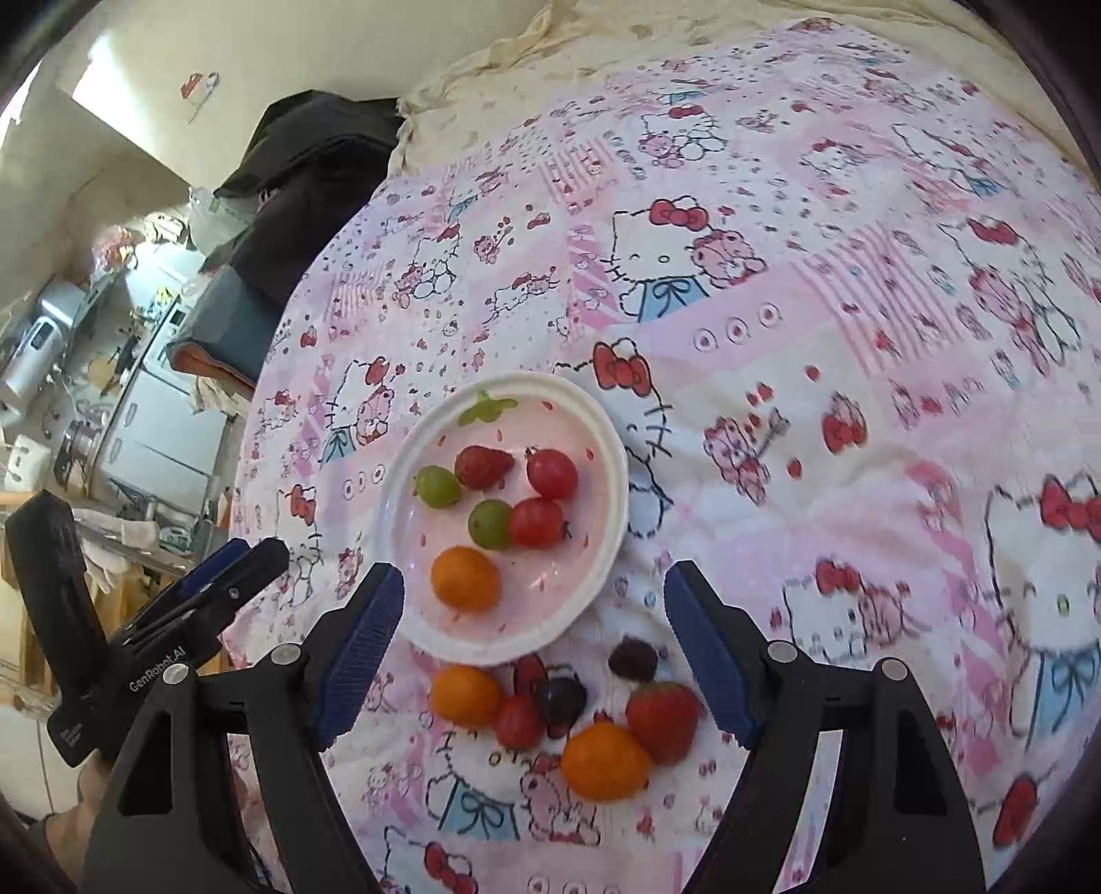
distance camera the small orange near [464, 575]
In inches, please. 9.7 inches.
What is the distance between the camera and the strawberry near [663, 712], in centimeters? The camera is 15.8 centimeters from the strawberry near [663, 712].
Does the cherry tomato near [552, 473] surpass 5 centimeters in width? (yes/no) no
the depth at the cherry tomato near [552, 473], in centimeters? About 25.2 centimeters.
